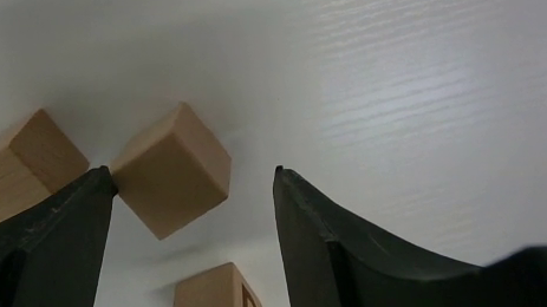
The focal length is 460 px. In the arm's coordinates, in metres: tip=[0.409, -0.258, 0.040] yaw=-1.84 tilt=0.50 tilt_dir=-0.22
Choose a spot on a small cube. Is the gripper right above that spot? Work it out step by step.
Small cube: pixel (171, 172)
Going straight down, the gripper lands at: (190, 177)
Gap right in the image ≈ -0.005 m
Gap up in the image ≈ 0.007 m
Image right, in the arm's axes = (cos(yaw), sin(yaw)) = (cos(-1.84), sin(-1.84)) = (-0.266, -0.964)
Image up, in the arm's axes = (-sin(yaw), cos(yaw)) = (0.964, -0.266)
Move = gap right · image right + gap up · image up = -0.005 · (-0.266, -0.964) + 0.007 · (0.964, -0.266) = (0.008, 0.003) m
New position = tip + move = (0.409, -0.258) + (0.008, 0.003) = (0.417, -0.255) m
Length of the move = √(0.008² + 0.003²) = 0.009 m
Lined up (within 0.02 m)? 0.009 < 0.02, so yes
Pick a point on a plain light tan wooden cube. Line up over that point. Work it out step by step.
Plain light tan wooden cube: pixel (32, 159)
Going straight down, the gripper lands at: (190, 177)
Gap right in the image ≈ -0.053 m
Gap up in the image ≈ 0.004 m
Image right, in the arm's axes = (cos(yaw), sin(yaw)) = (cos(-1.84), sin(-1.84)) = (-0.266, -0.964)
Image up, in the arm's axes = (-sin(yaw), cos(yaw)) = (0.964, -0.266)
Move = gap right · image right + gap up · image up = -0.053 · (-0.266, -0.964) + 0.004 · (0.964, -0.266) = (0.018, 0.050) m
New position = tip + move = (0.409, -0.258) + (0.018, 0.050) = (0.427, -0.208) m
Length of the move = √(0.018² + 0.050²) = 0.053 m
Lined up to begin with (within 0.02 m)? 0.053 ≥ 0.02, so no
